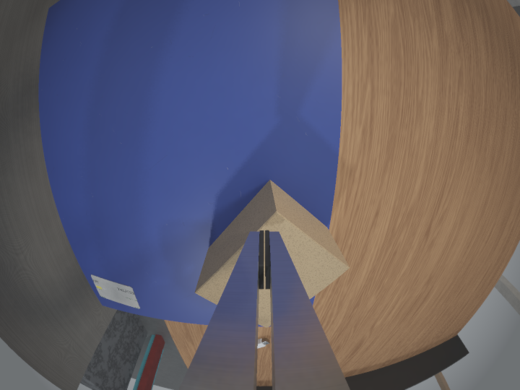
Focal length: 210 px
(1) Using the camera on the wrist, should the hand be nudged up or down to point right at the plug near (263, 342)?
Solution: down
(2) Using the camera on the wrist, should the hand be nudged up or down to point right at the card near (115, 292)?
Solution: down
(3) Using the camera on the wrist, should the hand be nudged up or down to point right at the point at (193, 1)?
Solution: up
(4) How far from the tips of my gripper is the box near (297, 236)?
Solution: approx. 27 millimetres
